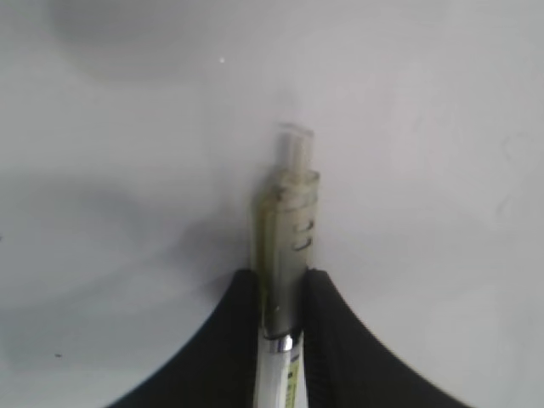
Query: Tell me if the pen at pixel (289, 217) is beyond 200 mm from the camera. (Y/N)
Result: N
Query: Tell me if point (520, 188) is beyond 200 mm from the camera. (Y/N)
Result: N
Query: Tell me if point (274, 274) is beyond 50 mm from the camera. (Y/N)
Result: Y
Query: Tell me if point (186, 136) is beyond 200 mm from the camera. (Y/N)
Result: N
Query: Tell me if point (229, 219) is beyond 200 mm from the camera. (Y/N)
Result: N
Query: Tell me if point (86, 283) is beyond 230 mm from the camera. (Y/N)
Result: N
